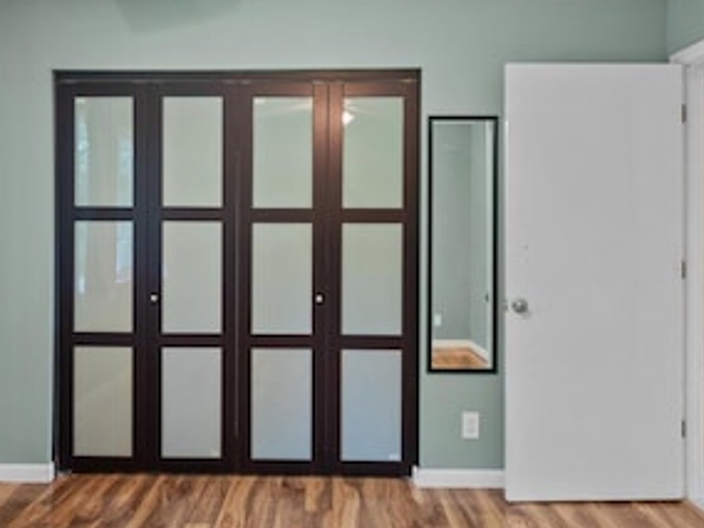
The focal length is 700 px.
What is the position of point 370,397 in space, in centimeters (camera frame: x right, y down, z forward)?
(8, 68, 368)

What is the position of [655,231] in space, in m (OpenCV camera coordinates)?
(1.44, -0.16, 3.45)

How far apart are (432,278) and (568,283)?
0.65 meters

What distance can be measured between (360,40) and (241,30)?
61 centimetres

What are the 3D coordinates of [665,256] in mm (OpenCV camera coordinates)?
(1481, -47, 3456)

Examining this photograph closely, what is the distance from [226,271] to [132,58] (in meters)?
1.20

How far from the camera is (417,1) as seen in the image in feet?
11.5

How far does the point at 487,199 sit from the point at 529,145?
1.18ft

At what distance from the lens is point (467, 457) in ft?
12.0

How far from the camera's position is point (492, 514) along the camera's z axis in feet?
10.9

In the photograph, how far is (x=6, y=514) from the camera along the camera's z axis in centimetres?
316

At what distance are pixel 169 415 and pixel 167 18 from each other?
6.70 ft

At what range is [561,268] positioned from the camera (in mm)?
3435

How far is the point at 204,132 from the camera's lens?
3562mm

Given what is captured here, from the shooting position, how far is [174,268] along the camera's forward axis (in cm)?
360

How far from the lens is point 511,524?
127 inches

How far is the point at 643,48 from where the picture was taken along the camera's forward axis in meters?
3.58

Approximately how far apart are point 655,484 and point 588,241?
1.19 m
